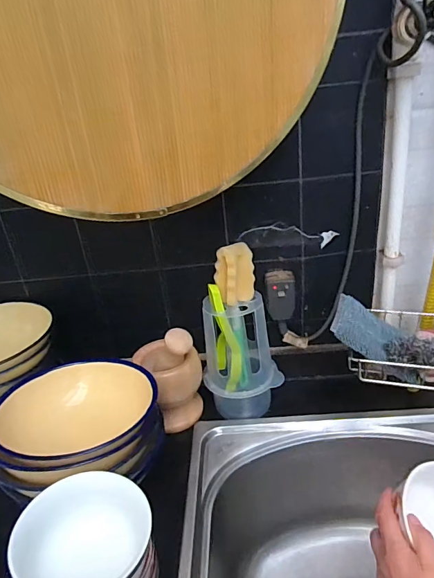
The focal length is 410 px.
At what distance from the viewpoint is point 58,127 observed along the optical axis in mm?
402

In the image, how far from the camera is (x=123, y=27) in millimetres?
377

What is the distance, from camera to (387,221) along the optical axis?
57.0 cm

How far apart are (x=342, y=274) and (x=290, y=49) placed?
318 mm

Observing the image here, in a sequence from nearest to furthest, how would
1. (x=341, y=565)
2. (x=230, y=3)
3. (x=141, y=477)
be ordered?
(x=230, y=3), (x=141, y=477), (x=341, y=565)

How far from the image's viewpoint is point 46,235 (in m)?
0.616

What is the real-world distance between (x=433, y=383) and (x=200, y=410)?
0.335 metres

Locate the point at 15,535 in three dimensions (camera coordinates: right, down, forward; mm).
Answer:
(-170, 208, 343)

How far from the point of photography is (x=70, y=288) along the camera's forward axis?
658 mm

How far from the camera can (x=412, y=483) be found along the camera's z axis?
474 millimetres

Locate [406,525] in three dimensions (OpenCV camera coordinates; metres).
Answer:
(0.182, 0.228, 0.392)

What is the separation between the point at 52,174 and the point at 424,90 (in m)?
0.454

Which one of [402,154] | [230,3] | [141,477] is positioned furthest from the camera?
[402,154]

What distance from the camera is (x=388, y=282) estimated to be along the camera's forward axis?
59.9cm

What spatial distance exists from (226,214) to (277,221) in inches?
2.92

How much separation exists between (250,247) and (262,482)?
0.363 metres

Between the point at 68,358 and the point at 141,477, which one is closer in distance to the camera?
the point at 141,477

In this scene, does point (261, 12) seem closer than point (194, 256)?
Yes

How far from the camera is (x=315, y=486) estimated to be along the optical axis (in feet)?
2.150

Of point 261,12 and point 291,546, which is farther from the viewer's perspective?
point 291,546

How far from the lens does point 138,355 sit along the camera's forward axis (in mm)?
624

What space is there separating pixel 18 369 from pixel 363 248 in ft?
1.674

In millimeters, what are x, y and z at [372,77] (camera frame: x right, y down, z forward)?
(189, -258, 500)
